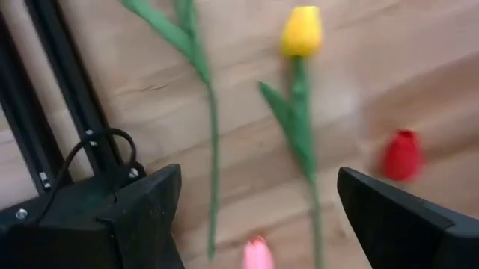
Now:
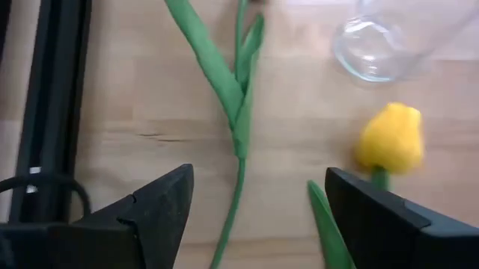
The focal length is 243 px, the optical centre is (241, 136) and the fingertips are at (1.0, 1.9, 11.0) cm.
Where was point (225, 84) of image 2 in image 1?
[176, 36]
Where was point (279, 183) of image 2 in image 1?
[239, 89]
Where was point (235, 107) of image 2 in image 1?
[189, 50]
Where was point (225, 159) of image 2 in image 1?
[197, 86]
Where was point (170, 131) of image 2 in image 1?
[157, 81]
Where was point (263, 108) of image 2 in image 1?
[211, 42]
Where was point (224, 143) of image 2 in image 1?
[193, 75]
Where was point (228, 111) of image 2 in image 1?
[186, 54]
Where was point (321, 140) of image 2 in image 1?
[259, 50]
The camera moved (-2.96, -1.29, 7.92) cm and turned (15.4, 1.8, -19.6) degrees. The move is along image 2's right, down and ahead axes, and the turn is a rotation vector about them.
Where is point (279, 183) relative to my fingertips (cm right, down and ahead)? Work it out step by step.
Same point in image 1: (239, 89)
Lens distortion: small
Without the rotation = (239, 89) rotated by (-15.4, -1.8, 19.6) degrees = (236, 154)
Shift in x = 236 − 279 = -43 px
Pixels from centre = 236 − 241 = -5 px
Depth = (focal length × move right − pixels from centre × move ahead) / shift = (243 × (-2.96) − (-5) × 7.92) / (-43) = (-719.28 − (-39.6)) / (-43) = -679.68 / (-43) = 15.8 cm
Right of the camera = (x − centre x) × depth / focal length = (279 − 241) × 15.8 / 243 = 2.5 cm
Down from the camera = (y − centre y) × depth / focal length = (183 − 136) × 15.8 / 243 = 3.1 cm
From the fingertips = (right, down, depth) − fingertips = (2.5, 3.1, 15.8) − (1.0, 1.9, 11.0) = (1.5, 1.2, 4.8) cm
Between the fingers? no
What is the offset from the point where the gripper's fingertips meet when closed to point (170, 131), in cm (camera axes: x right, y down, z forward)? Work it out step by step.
Same point in image 1: (157, 81)
Lens distortion: small
Without the rotation = (157, 81) rotated by (-15.4, -1.8, 19.6) degrees = (164, 120)
Shift in y = 120 − 131 = -11 px
Pixels from centre = 120 − 136 = -16 px
Depth = (focal length × move down − pixels from centre × move ahead) / shift = (243 × (-1.29) − (-16) × 7.92) / (-11) = (-313.47 − (-126.72)) / (-11) = -186.75 / (-11) = 17.0 cm
Right of the camera = (x − centre x) × depth / focal length = (170 − 241) × 17.0 / 243 = -5.0 cm
Down from the camera = (y − centre y) × depth / focal length = (131 − 136) × 17.0 / 243 = -0.3 cm
From the fingertips = (right, down, depth) − fingertips = (-5.0, -0.3, 17.0) − (1.0, 1.9, 11.0) = (-6.0, -2.2, 6.0) cm
Between the fingers? no
